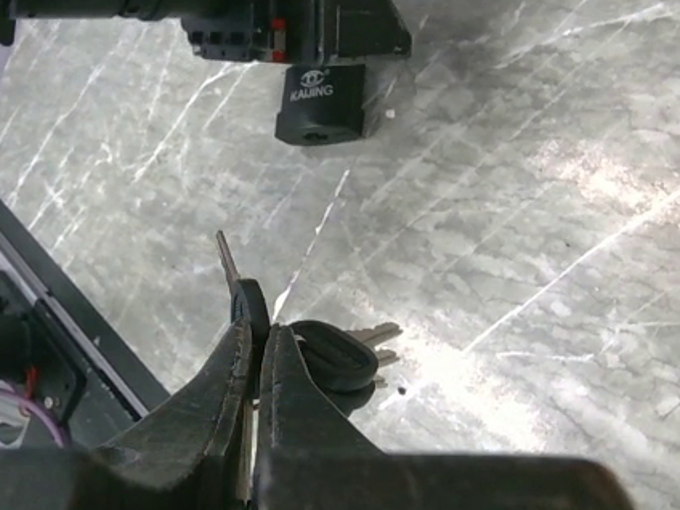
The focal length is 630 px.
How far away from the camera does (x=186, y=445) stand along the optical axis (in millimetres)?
78

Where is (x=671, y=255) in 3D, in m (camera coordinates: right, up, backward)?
(0.147, 0.000, -0.293)

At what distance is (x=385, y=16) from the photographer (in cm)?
33.3

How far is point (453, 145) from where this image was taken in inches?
14.20

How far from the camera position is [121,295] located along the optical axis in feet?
1.699

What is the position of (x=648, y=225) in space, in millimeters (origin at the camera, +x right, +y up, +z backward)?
(140, 13, -300)

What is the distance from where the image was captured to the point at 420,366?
35.6 cm

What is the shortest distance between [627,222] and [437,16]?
0.163m

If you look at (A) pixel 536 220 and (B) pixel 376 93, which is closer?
(A) pixel 536 220

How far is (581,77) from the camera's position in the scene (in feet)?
1.066

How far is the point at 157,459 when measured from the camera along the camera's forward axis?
72mm

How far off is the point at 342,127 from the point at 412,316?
119mm

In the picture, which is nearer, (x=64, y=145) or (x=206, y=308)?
(x=206, y=308)

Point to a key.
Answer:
(226,265)

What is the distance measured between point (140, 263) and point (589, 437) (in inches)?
14.01

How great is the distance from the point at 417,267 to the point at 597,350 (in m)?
0.103

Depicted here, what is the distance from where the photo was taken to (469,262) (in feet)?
1.138

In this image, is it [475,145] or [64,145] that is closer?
[475,145]
